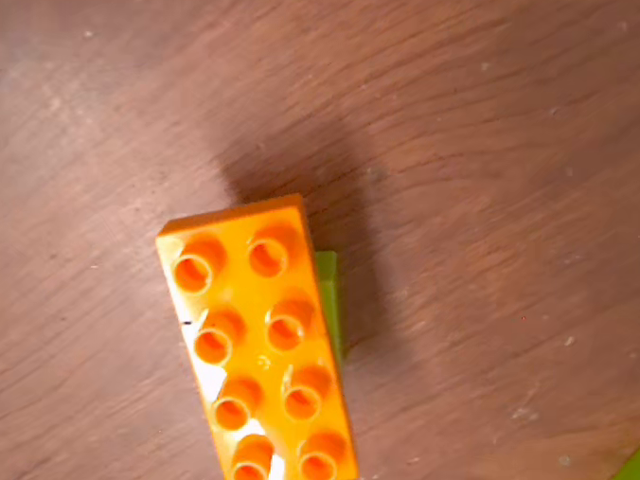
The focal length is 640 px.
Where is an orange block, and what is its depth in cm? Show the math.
Position in the image: (235, 257)
Opposite edges: (192, 366), (329, 337)
Apparent size = sqrt((329 - 192)**2 + (366 - 337)**2) = 140 px
Actual size ~ 3.2 cm
Depth = focal length * actual size / apparent size = 640 * 3.2 / 140 = 14.6 cm
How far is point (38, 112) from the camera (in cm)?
16.4
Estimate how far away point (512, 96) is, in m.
0.149
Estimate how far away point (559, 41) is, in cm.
14.5
